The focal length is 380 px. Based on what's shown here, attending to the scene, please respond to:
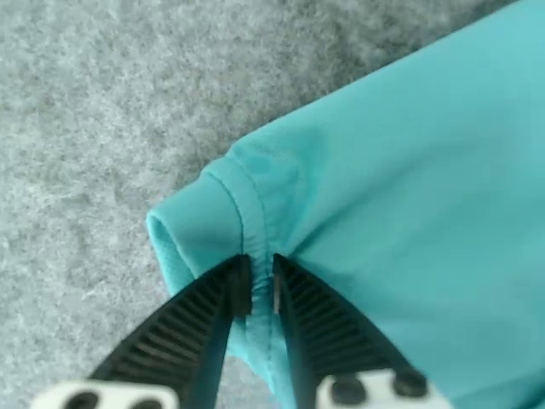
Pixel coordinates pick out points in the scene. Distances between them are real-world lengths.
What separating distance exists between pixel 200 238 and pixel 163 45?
57 millimetres

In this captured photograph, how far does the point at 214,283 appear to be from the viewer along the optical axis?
0.355 feet

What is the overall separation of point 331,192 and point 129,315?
0.265 ft

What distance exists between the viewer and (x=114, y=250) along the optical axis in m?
0.127

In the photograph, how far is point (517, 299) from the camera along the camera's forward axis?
0.124 meters

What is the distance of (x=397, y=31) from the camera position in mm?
110

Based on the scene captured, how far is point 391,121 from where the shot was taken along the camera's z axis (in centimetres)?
11.2

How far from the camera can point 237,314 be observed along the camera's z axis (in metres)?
0.116

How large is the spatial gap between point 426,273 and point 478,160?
38 mm

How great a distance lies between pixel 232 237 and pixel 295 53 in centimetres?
5.7

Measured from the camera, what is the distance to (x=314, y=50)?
112 mm

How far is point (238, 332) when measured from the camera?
127 mm

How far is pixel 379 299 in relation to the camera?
12.6 cm

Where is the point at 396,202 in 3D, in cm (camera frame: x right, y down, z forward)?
(3.9, -0.1, 11.9)

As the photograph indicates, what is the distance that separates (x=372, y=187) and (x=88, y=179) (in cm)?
8.8

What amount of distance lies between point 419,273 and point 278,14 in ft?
0.294

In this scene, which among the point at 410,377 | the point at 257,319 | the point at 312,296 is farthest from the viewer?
the point at 257,319

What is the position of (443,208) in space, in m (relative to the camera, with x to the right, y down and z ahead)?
(0.053, 0.001, 0.119)

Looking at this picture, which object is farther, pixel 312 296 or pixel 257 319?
pixel 257 319

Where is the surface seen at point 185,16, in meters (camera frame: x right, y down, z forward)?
(-0.025, -0.054, 0.111)

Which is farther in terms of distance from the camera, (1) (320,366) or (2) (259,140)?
(2) (259,140)

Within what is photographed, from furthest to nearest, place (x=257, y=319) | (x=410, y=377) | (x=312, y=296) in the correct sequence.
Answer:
(x=257, y=319)
(x=312, y=296)
(x=410, y=377)
